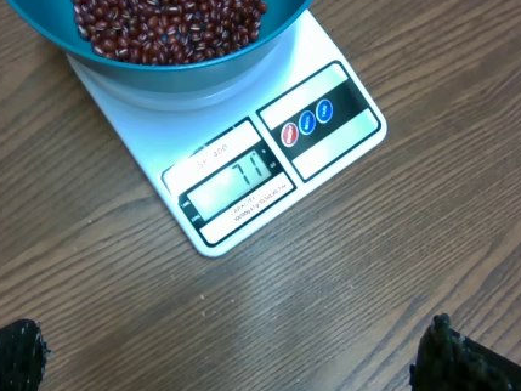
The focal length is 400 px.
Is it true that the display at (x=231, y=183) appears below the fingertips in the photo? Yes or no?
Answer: No.
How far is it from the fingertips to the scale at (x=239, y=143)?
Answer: Close to 0.169 m.
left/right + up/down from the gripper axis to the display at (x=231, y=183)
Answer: It's 0.003 m left and 0.025 m down.
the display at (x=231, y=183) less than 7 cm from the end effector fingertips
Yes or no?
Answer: no
